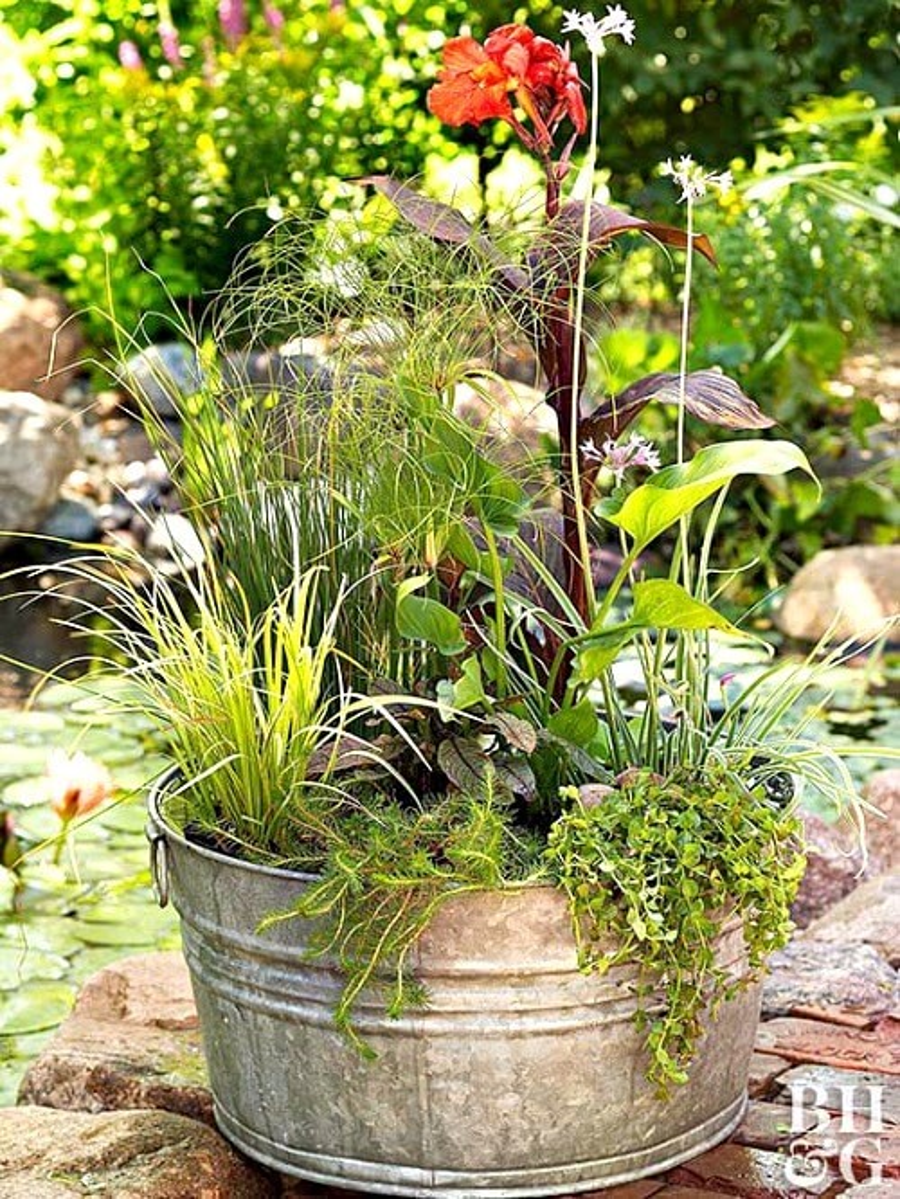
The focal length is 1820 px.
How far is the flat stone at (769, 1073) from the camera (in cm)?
216.4
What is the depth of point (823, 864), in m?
3.238
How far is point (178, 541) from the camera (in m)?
6.352
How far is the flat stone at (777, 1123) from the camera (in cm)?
201.8
